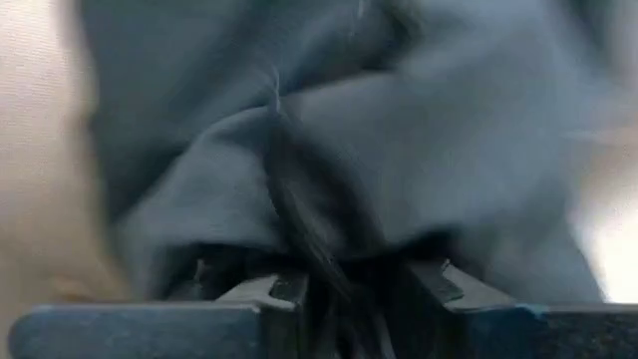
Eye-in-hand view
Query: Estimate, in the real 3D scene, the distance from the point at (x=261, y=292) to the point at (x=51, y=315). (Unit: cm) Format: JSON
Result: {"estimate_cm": 3}
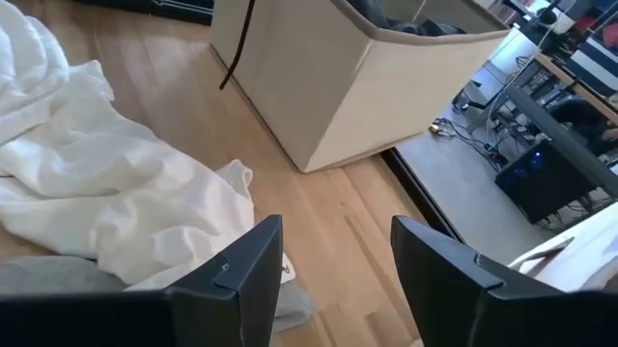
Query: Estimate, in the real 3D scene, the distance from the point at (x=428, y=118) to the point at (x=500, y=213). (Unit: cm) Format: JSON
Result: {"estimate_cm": 221}
